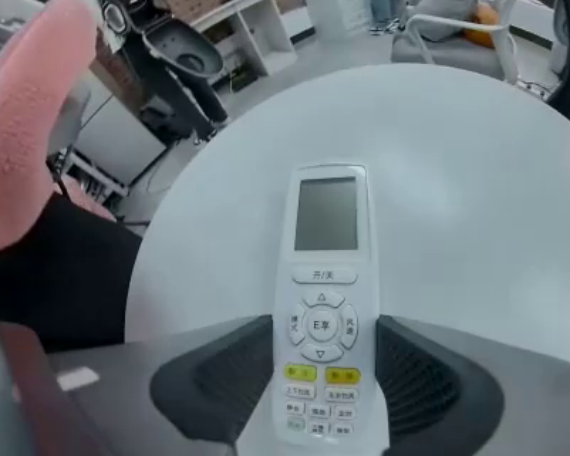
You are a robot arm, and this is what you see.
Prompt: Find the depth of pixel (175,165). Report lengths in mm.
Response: 1724

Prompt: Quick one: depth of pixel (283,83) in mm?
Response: 1572

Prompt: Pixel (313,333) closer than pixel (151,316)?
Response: yep

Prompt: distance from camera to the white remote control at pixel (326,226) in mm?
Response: 114

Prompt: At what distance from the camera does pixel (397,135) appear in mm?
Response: 142

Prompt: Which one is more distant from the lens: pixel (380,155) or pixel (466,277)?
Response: pixel (380,155)

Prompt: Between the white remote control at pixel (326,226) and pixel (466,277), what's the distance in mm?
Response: 81

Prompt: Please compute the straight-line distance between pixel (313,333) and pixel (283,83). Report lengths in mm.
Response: 1925

